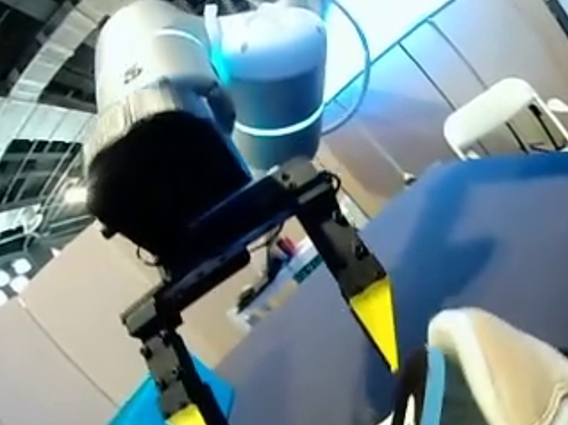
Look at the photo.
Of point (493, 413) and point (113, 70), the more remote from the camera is point (113, 70).
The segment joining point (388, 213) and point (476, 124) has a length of eighty-three centimetres.
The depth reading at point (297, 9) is thirty-two centimetres.
